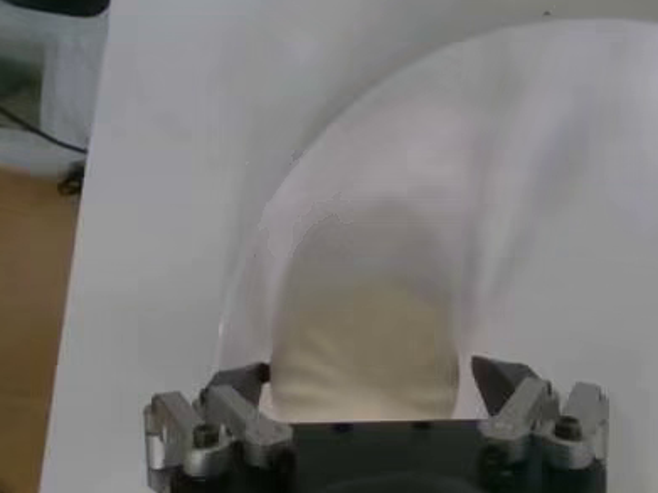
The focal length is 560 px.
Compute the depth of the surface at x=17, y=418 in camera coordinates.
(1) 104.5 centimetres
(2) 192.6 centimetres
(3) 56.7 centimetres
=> (1)
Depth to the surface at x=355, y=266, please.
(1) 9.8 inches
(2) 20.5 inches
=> (1)
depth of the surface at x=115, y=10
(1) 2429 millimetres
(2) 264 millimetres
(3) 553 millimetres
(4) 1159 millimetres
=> (2)
